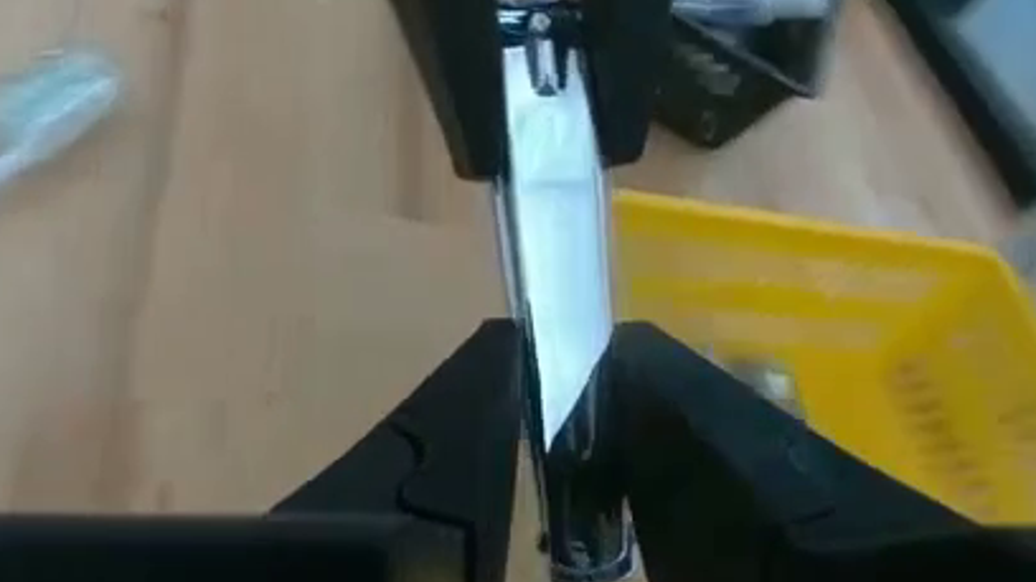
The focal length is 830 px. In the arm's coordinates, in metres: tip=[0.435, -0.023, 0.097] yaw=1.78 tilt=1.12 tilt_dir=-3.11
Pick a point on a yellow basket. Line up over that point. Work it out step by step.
Yellow basket: pixel (892, 318)
Spot straight below the gripper: (583, 351)
Gap right in the picture: about 0.159 m
Gap up in the picture: about 0.098 m
Picture right, in the arm's axes = (cos(yaw), sin(yaw)) = (cos(1.78), sin(1.78)) = (-0.208, 0.978)
Picture up, in the arm's axes = (-sin(yaw), cos(yaw)) = (-0.978, -0.208)
Move = gap right * picture right + gap up * picture up = 0.159 * (-0.208, 0.978) + 0.098 * (-0.978, -0.208) = (-0.129, 0.135) m
Target = tip + move = (0.435, -0.023) + (-0.129, 0.135) = (0.306, 0.112) m
Distance to move = sqrt((-0.129)^2 + 0.135^2) = 0.187 m
Lined up before moving (within 0.02 m)? 0.187 >= 0.02, so no
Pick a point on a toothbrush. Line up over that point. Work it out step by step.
Toothbrush: pixel (44, 105)
Spot straight below the gripper: (583, 351)
Gap right in the picture: about -0.110 m
Gap up in the picture: about 0.112 m
Picture right, in the arm's axes = (cos(yaw), sin(yaw)) = (cos(1.78), sin(1.78)) = (-0.208, 0.978)
Picture up, in the arm's axes = (-sin(yaw), cos(yaw)) = (-0.978, -0.208)
Move = gap right * picture right + gap up * picture up = -0.110 * (-0.208, 0.978) + 0.112 * (-0.978, -0.208) = (-0.087, -0.131) m
Target = tip + move = (0.435, -0.023) + (-0.087, -0.131) = (0.348, -0.154) m
Distance to move = sqrt((-0.087)^2 + (-0.131)^2) = 0.157 m
Lined up before moving (within 0.02 m)? 0.157 >= 0.02, so no
